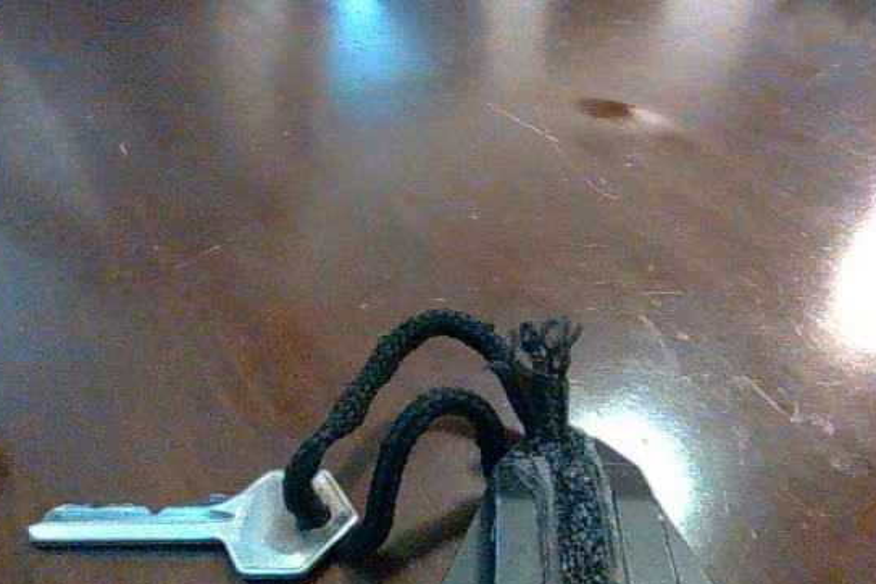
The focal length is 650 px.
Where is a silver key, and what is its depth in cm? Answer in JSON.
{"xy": [252, 523], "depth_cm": 10.9}
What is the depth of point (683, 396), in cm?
13.8
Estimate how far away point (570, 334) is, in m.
0.126
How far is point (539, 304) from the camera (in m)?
0.158
